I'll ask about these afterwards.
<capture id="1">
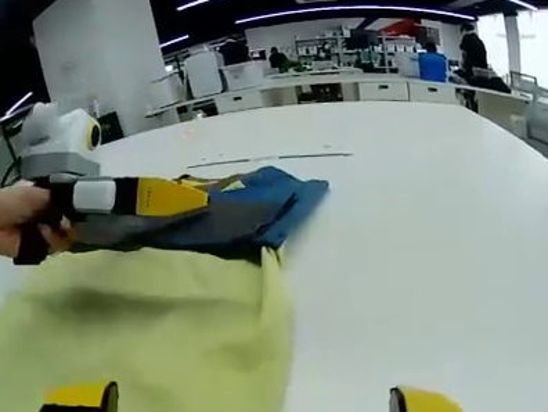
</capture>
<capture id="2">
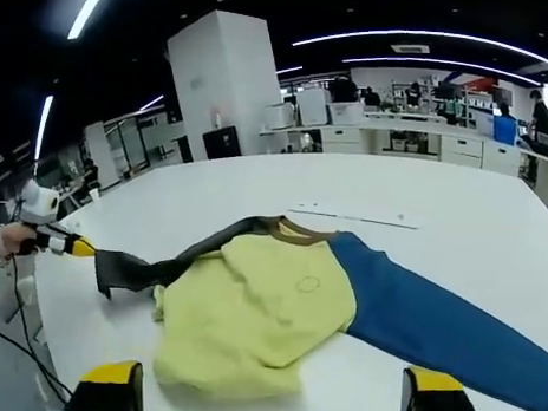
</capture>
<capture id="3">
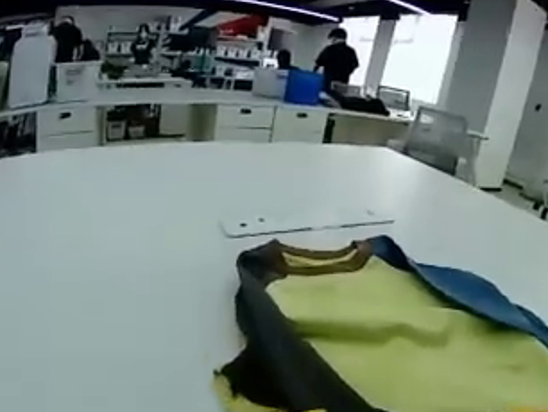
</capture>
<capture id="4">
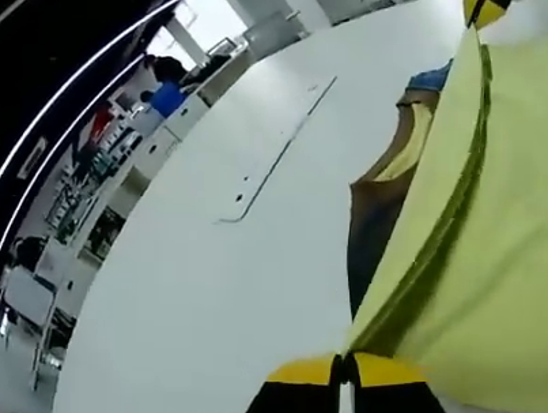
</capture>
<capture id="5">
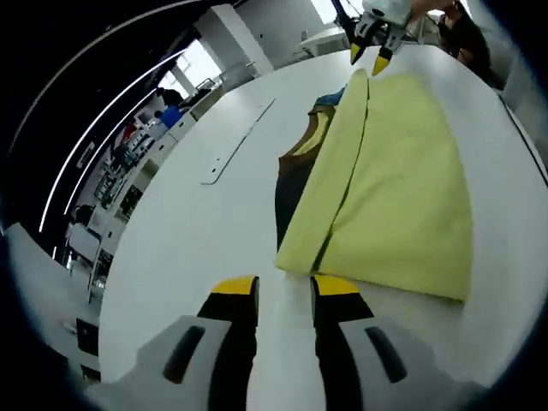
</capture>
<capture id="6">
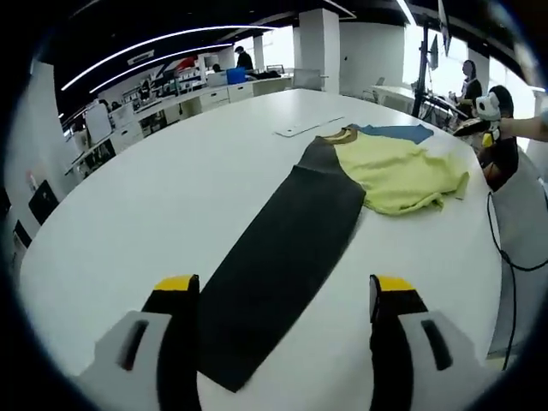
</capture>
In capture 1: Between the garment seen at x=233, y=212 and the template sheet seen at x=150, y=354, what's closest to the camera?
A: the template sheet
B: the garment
A

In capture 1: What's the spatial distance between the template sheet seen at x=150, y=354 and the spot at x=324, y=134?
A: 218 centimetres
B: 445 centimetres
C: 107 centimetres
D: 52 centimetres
D

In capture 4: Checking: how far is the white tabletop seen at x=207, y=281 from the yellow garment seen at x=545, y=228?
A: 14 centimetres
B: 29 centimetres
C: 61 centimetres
B

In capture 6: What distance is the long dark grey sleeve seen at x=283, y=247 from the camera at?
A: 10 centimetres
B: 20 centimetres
B

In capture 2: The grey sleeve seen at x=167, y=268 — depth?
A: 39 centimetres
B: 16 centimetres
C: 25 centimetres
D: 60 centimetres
A

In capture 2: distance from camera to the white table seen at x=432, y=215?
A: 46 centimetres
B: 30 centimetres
A

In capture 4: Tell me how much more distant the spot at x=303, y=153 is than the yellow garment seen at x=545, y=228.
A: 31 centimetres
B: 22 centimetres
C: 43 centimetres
B

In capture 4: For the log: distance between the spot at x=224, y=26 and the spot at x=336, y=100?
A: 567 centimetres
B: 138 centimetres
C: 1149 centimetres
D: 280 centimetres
A

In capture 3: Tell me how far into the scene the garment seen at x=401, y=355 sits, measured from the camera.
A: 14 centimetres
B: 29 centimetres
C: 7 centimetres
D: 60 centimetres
B

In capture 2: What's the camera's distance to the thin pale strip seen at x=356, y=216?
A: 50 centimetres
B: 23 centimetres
A

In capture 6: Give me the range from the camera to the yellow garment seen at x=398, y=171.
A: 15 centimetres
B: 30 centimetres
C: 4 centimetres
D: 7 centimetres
B

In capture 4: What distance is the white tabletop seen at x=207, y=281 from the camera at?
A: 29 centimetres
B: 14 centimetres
A

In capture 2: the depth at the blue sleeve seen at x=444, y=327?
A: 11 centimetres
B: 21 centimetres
B

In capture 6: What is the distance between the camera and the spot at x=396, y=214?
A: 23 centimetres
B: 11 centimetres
A

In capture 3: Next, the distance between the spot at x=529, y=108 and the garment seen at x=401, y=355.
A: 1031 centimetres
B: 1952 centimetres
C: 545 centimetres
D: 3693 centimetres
C

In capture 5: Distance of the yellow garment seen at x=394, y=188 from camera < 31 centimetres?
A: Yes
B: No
A

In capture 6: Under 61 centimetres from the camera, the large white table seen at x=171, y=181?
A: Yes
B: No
A

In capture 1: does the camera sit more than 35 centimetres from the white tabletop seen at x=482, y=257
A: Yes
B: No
B

